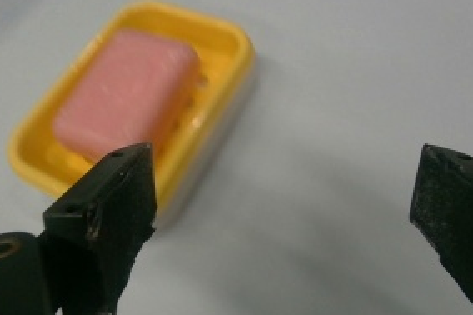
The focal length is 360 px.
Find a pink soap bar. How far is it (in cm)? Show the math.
Location: (129, 97)
Edge pixels: (88, 159), (168, 38)
Size in pixels = sqrt((168 - 88)^2 + (159 - 38)^2) = 145 px
True size: about 7.9 cm
Distance = focal length * true size / size in pixels = 360 * 7.9 / 145 = 19.6 cm
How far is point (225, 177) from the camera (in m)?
0.207
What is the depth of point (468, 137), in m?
0.207
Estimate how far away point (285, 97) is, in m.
0.229
